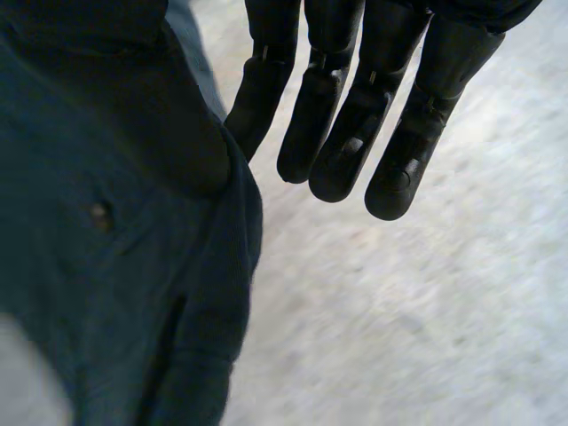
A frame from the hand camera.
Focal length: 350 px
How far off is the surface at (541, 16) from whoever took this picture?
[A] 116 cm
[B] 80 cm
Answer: B
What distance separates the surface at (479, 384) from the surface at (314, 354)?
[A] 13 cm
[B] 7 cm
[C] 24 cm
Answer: C
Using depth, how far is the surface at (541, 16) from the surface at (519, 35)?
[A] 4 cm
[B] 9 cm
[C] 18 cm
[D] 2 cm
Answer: B
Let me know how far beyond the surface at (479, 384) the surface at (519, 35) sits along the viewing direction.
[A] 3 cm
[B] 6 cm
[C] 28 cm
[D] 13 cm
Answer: C
